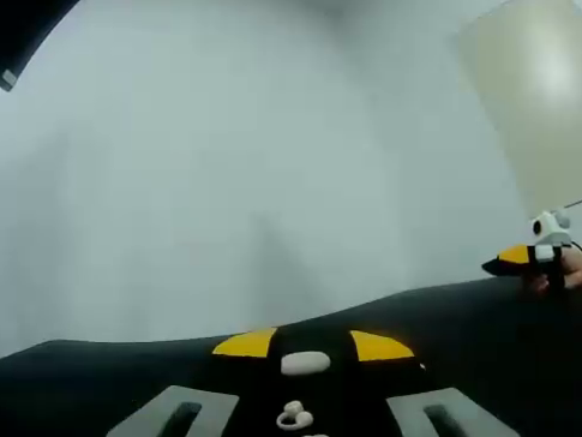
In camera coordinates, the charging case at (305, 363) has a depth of 261 mm.
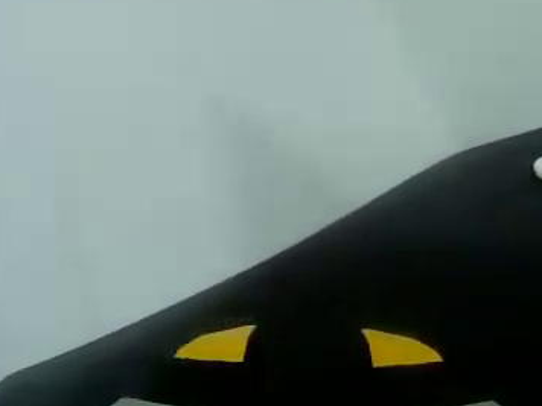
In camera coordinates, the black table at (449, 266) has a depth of 220 mm.
